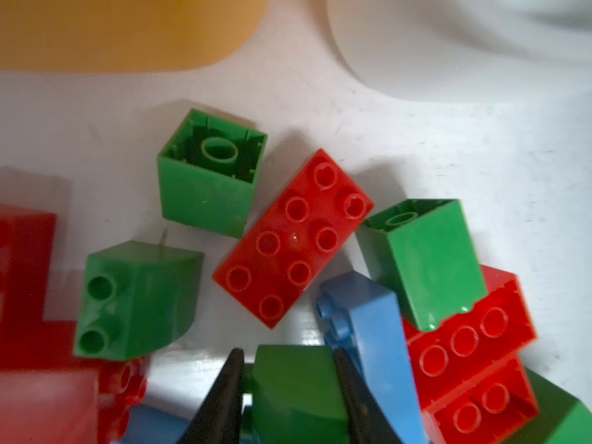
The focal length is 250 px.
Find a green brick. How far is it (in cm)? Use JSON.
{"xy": [298, 387], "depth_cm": 7.1}
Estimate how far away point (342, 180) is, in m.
0.099
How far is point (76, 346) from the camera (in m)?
0.077
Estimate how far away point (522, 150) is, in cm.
13.2
